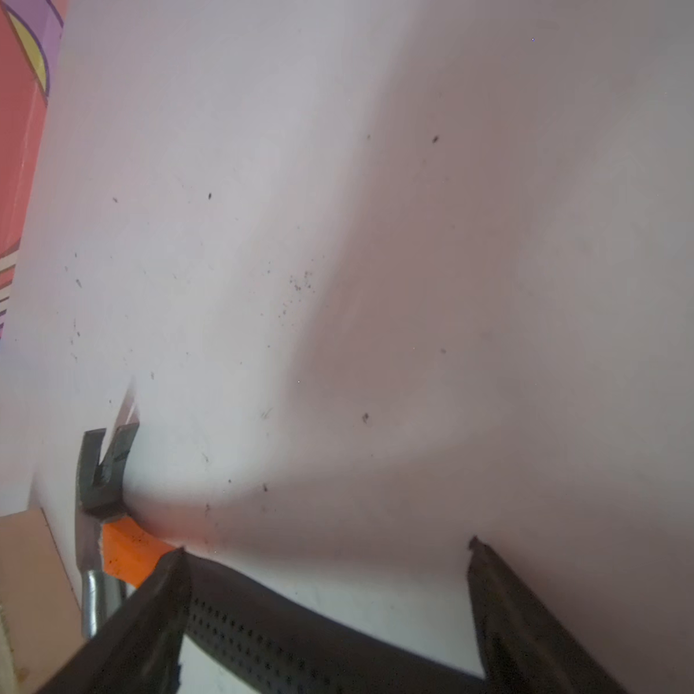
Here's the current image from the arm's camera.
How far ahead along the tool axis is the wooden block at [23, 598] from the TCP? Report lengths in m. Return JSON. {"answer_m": 0.100}
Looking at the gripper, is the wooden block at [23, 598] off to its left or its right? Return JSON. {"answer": "left"}
